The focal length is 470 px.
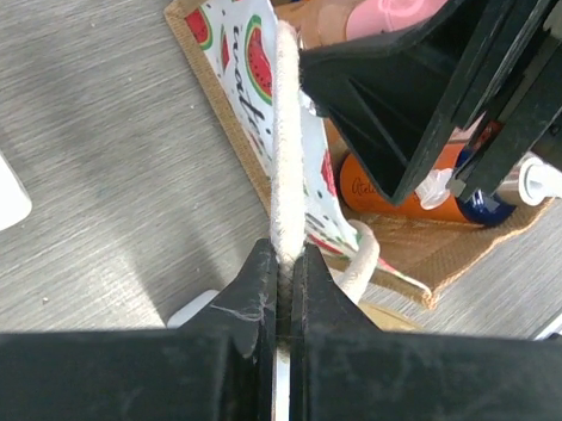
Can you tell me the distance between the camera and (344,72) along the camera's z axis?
0.17 meters

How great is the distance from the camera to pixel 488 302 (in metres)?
0.49

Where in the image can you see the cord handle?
(285, 125)

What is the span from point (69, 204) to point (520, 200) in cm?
28.3

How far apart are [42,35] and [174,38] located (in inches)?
3.31

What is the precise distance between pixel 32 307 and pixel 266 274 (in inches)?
10.00

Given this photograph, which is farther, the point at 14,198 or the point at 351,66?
the point at 14,198

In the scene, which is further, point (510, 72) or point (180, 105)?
point (180, 105)

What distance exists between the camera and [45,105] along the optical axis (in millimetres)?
297

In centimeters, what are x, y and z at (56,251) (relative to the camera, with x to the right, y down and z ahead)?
(-14.7, 2.6, 30.8)

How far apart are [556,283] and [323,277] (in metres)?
0.54

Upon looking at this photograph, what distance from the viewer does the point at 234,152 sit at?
355 millimetres

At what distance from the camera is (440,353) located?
34mm

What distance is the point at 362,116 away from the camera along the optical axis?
0.18 m

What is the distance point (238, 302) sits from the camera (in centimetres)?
9.5

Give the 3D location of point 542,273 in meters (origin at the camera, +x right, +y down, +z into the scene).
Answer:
(0.299, 0.072, 0.527)

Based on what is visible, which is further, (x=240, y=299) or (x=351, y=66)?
(x=351, y=66)

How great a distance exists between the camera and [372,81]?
0.546 feet
